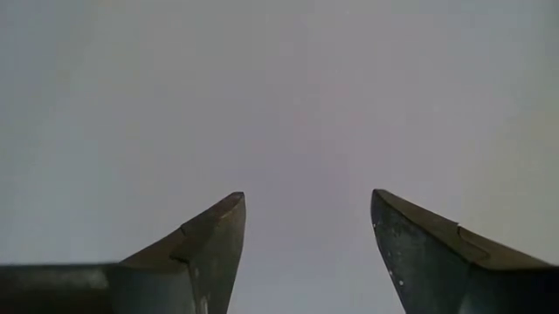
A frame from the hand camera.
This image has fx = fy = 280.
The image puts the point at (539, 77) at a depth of 0.190 m.
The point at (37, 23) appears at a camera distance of 0.236 m.
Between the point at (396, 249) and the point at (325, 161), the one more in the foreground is the point at (396, 249).
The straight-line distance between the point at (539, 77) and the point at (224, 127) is 0.218 m.
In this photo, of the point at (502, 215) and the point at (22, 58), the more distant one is the point at (22, 58).
